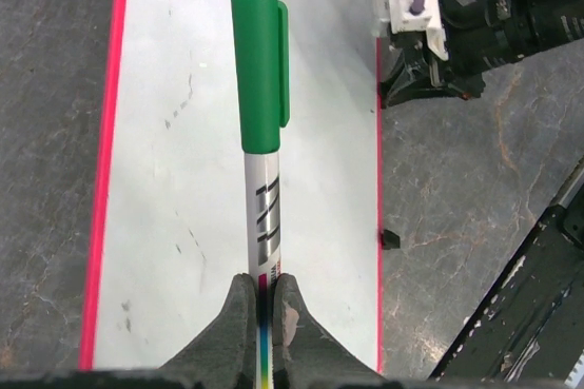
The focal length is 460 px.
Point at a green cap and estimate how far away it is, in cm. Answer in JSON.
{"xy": [257, 10], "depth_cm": 11.2}
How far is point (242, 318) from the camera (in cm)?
10.4
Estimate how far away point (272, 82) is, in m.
0.120
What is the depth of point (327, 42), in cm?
42.2
